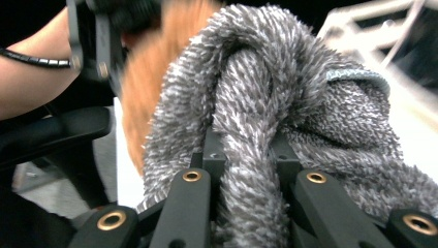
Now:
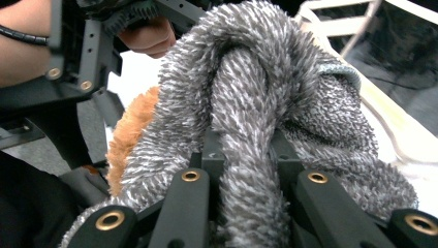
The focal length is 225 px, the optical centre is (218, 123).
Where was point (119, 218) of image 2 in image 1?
on the gripper
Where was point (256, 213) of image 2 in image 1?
moved
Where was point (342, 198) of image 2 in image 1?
on the gripper
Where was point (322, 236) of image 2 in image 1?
on the gripper
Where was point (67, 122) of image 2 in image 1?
[84, 161]
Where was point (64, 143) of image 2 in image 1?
[81, 182]
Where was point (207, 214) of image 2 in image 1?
on the gripper
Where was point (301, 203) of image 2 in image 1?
on the gripper
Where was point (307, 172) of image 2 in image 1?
on the gripper
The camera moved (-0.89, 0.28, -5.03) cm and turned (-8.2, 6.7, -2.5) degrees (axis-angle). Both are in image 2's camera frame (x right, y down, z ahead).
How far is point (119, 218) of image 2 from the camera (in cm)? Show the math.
Same point in image 1: it moves with the camera, so can't triangulate
Estimated depth ~ 5.6 cm
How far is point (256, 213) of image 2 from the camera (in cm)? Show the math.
Same point in image 1: it moved, so can't triangulate
Estimated depth ~ 6.6 cm
